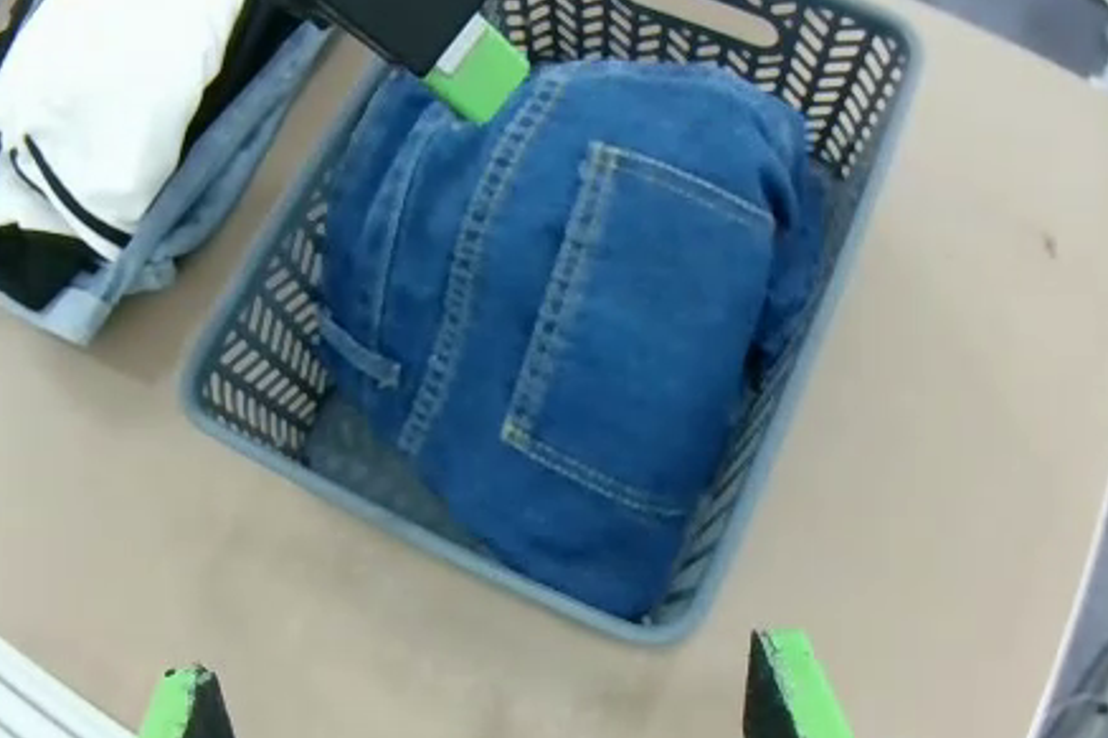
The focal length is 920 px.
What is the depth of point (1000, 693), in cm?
41.0
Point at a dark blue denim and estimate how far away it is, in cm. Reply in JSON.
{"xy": [566, 282], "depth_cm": 35.2}
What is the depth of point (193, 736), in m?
0.119
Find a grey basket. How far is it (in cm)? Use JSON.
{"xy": [837, 59], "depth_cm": 40.9}
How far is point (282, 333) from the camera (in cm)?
40.3
